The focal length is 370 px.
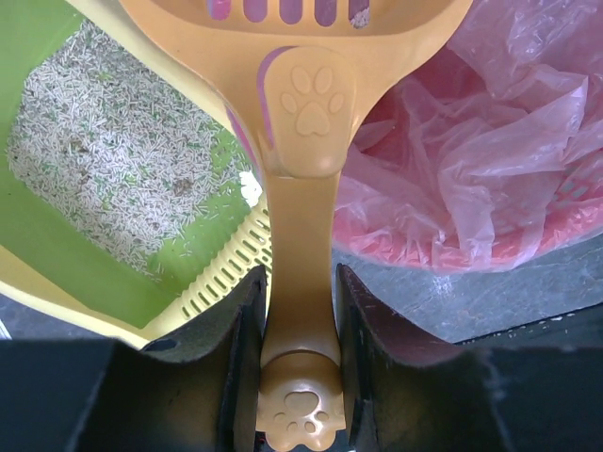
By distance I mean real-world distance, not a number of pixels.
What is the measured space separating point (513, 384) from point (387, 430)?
41 millimetres

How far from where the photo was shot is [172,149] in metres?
0.405

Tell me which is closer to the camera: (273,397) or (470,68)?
(273,397)

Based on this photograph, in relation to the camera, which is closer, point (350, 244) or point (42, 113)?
point (350, 244)

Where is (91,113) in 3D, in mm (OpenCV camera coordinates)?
(-232, -122, 394)

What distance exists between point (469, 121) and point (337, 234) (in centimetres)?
13.5

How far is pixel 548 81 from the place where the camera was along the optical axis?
22.0 cm

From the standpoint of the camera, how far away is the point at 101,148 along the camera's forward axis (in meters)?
0.397

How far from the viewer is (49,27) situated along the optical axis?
1.189 feet

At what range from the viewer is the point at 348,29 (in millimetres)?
96

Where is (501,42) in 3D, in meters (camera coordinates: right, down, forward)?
(0.124, -0.117, 0.233)

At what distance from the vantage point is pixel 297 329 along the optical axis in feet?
0.389

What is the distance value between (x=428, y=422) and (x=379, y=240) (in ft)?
0.508

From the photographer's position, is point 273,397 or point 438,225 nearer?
point 273,397

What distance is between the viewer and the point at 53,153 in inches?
16.17

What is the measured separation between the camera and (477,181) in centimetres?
21.5

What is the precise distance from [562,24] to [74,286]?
1.530 feet

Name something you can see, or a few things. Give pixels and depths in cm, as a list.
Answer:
- orange slotted litter scoop [300,113]: 9.6 cm
